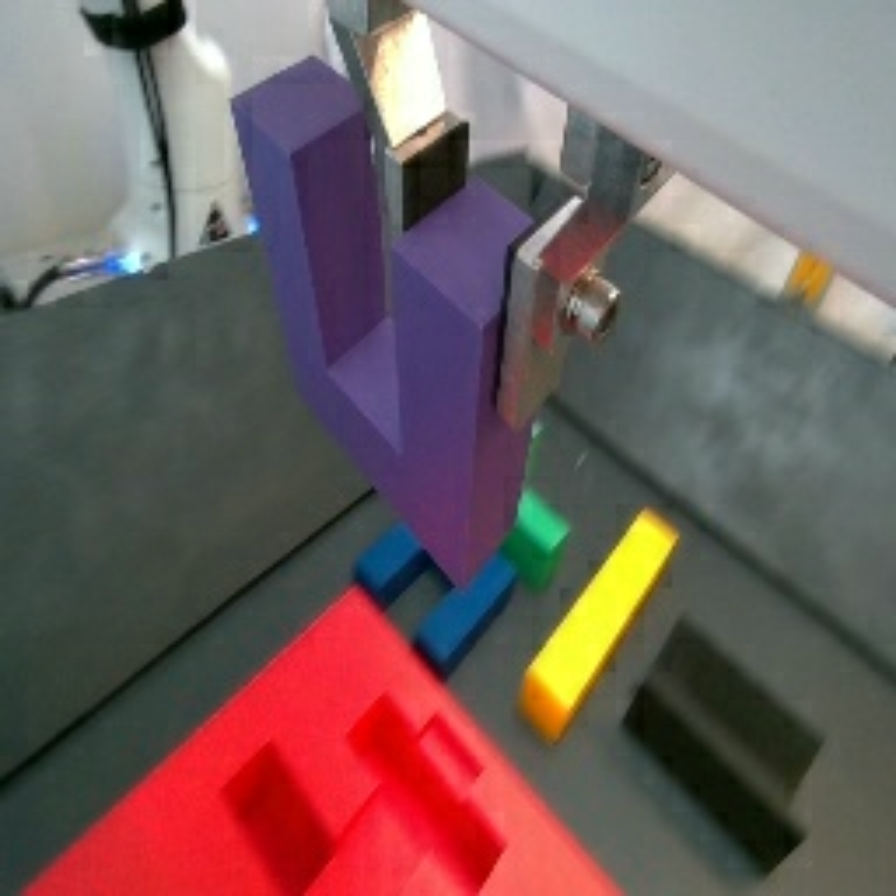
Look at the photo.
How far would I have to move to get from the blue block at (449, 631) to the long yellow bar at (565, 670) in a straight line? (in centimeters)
approx 9.1 centimeters
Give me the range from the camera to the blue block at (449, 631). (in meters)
It's about 0.430 meters away.
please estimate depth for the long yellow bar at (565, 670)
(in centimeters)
41.6 centimeters, roughly.
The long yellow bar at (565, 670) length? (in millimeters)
My estimate is 206 millimeters.
